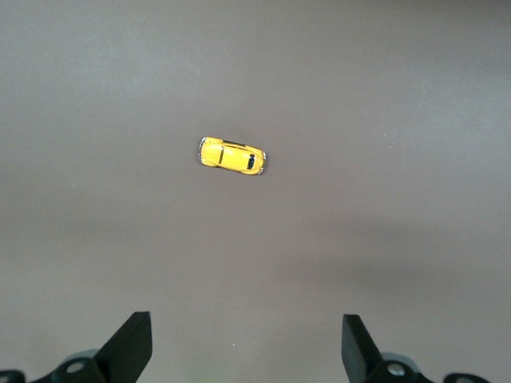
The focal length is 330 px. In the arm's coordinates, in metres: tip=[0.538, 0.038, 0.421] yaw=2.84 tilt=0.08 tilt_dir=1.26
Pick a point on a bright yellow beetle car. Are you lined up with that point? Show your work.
Bright yellow beetle car: pixel (221, 153)
Spot straight below the gripper: (262, 190)
Error right in the picture: about -0.066 m
Error up in the picture: about 0.067 m
Picture right, in the arm's axes = (cos(yaw), sin(yaw)) = (cos(2.84), sin(2.84)) = (-0.955, 0.297)
Picture up, in the arm's axes = (-sin(yaw), cos(yaw)) = (-0.297, -0.955)
Move = error right * picture right + error up * picture up = -0.066 * (-0.955, 0.297) + 0.067 * (-0.297, -0.955) = (0.043, -0.084) m
Goal = tip + move = (0.538, 0.038) + (0.043, -0.084) = (0.581, -0.046) m
Length of the move = sqrt(0.043^2 + (-0.084)^2) = 0.094 m
Lined up (within 0.02 m)? 0.094 >= 0.02, so no
